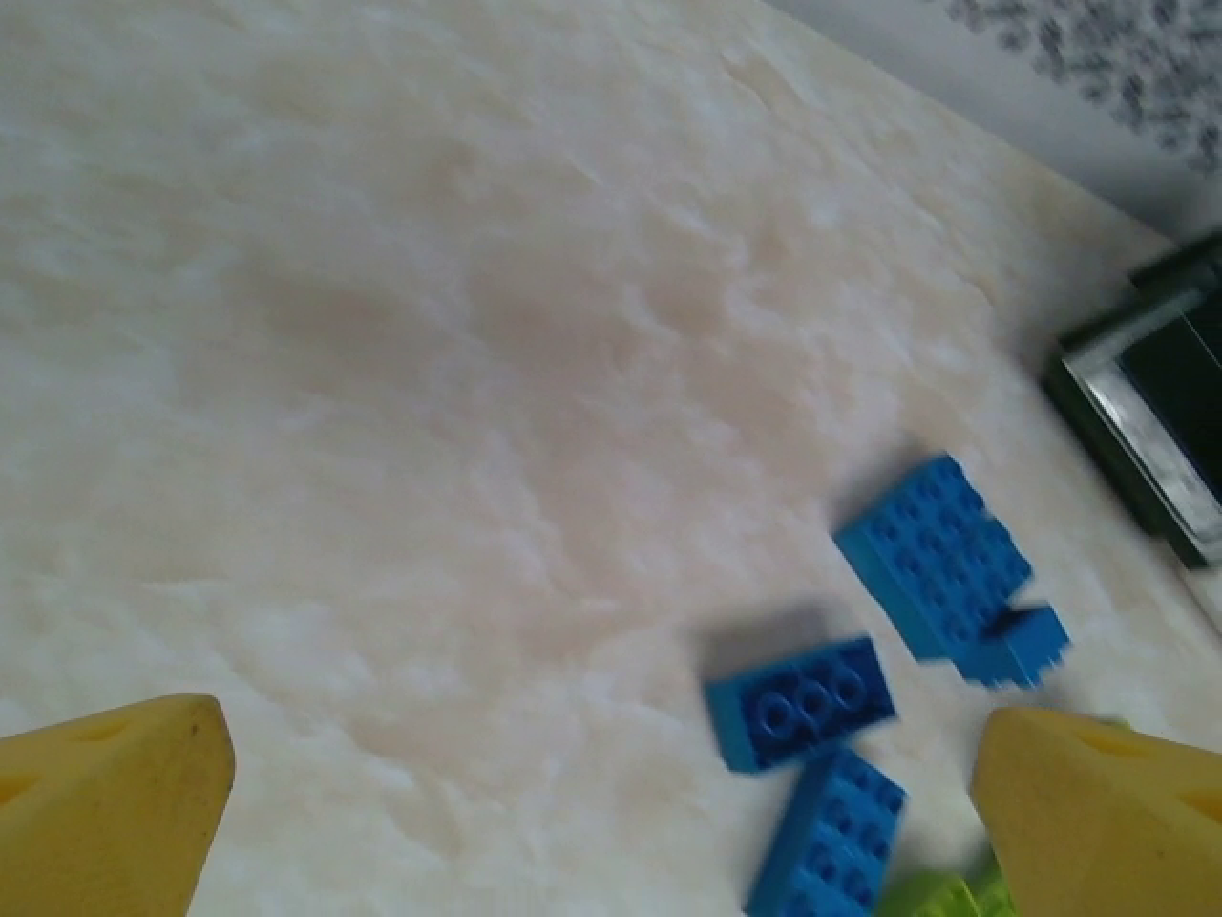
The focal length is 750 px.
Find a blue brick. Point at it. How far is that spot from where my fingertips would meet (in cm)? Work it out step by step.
Where the fingertips would meet: at (604, 739), depth ≈ 9.4 cm
Blue brick: at (783, 711), depth ≈ 25.8 cm
Ahead = object depth - fingertip depth = 25.8 - 9.4 = 16.4 cm
Right of the fingertips ≈ 6.3 cm
Down from the fingertips ≈ 5.1 cm
Distance = √(ahead² + right² + down²) = √(16.4² + 6.3² + 5.1²) = 18.3 cm
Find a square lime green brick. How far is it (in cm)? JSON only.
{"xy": [930, 887], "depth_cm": 26.1}
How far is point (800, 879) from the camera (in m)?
0.242
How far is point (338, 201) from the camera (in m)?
0.275
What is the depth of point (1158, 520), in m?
0.356
